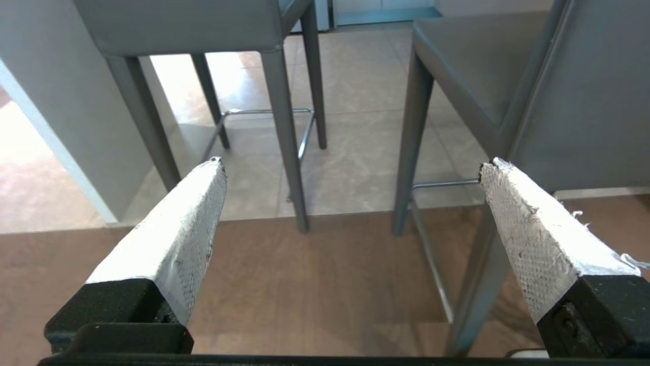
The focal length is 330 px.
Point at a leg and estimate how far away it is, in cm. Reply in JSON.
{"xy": [125, 66], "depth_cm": 65.2}
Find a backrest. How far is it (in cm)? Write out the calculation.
Position in the image: (136, 27)
Edge pixels: (87, 27), (280, 27)
Apparent span = 280 - 87 = 193 px
Real span ~ 36.2 cm
Depth = focal length * real span / apparent span = 330 * 36.2 / 193 = 61.9 cm
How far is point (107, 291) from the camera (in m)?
0.069
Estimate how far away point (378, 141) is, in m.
1.256
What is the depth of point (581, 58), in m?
0.216
